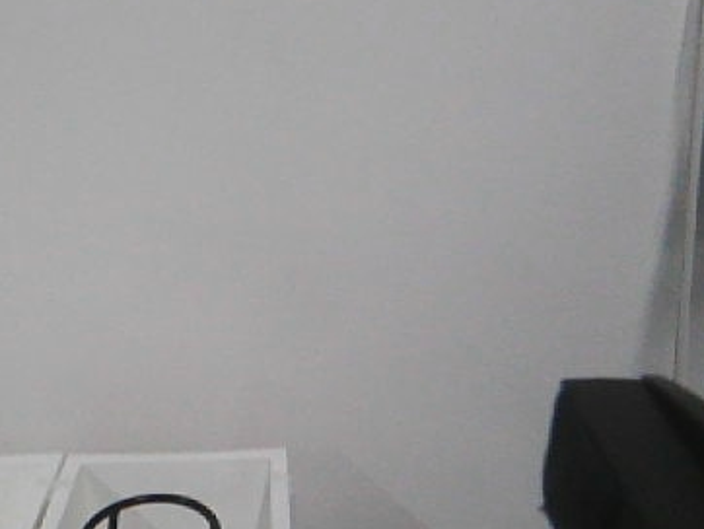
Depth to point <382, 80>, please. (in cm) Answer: 66.8 cm
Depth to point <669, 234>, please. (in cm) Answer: 71.4 cm
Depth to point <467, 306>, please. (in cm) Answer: 72.4 cm
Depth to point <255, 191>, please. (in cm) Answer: 68.7 cm
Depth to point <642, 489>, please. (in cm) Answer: 9.6 cm
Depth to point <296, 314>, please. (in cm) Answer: 71.8 cm
